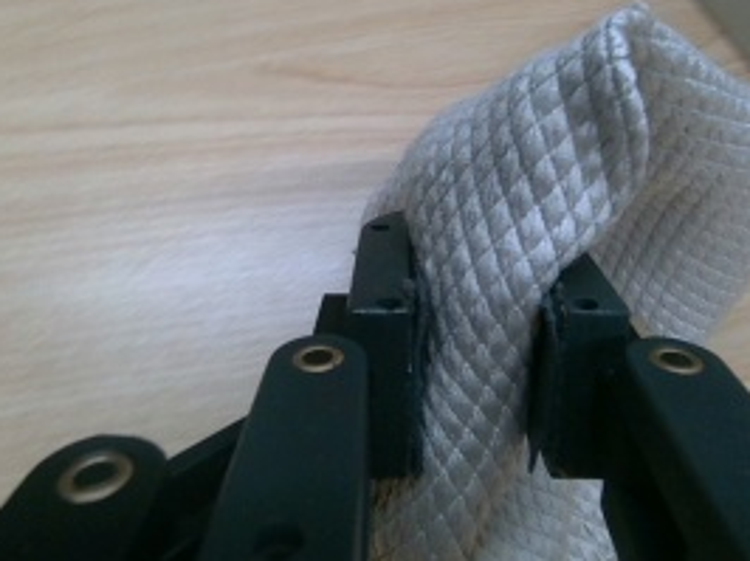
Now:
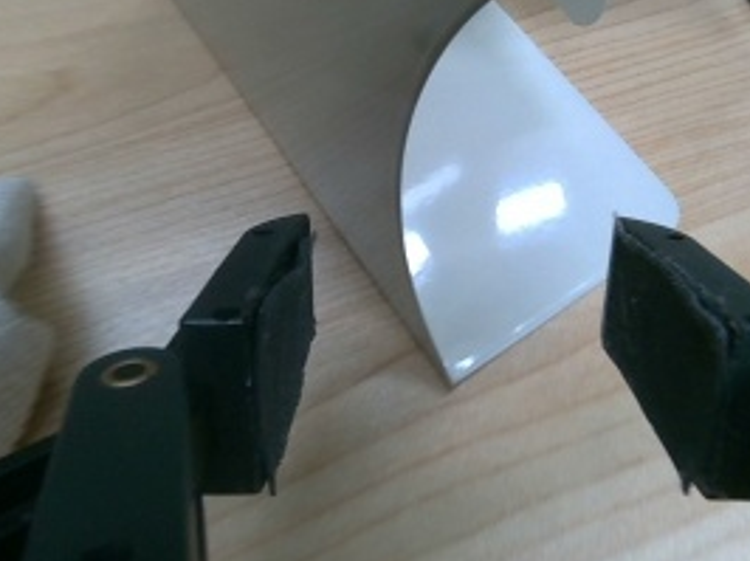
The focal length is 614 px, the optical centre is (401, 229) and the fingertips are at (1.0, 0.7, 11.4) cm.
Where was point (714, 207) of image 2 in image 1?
out of view
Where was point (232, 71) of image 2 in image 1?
[734, 35]
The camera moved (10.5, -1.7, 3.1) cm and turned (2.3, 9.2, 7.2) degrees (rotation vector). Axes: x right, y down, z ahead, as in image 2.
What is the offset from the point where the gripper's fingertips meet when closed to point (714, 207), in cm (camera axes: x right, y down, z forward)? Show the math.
Match in image 1: out of view, so can't triangulate
Estimated depth ≈ 16.8 cm
Right of the camera = (x − centre x) × depth / focal length = (714 − 401) × 16.8 / 614 = 8.6 cm
Down from the camera = (y − centre y) × depth / focal length = (207 − 229) × 16.8 / 614 = -0.6 cm
From the fingertips = (right, down, depth) − fingertips = (8.6, -0.6, 16.8) − (1.0, 0.7, 11.4) = (7.6, -1.3, 5.4) cm
If I closed now, would that point be between the fingertips? no
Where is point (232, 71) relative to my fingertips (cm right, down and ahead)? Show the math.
Match in image 1: (734, 35)
Lens distortion: small
With the camera's turn undone = (734, 35) rotated by (-2.3, -9.2, -7.2) degrees = (590, 42)
Shift in x = 590 − 232 = 358 px
Pixels from centre = 590 − 401 = 189 px
Depth = (focal length × move right − pixels from centre × move ahead) / shift = (614 × 10.5 − 189 × 3.1) / 358 = (6447 − 585.9) / 358 = 5861.1 / 358 = 16.4 cm
Right of the camera = (x − centre x) × depth / focal length = (232 − 401) × 16.4 / 614 = -4.5 cm
Down from the camera = (y − centre y) × depth / focal length = (71 − 229) × 16.4 / 614 = -4.2 cm
From the fingertips = (right, down, depth) − fingertips = (-4.5, -4.2, 16.4) − (1.0, 0.7, 11.4) = (-5.5, -4.9, 5.0) cm
If I closed now, would that point be between the fingertips? no
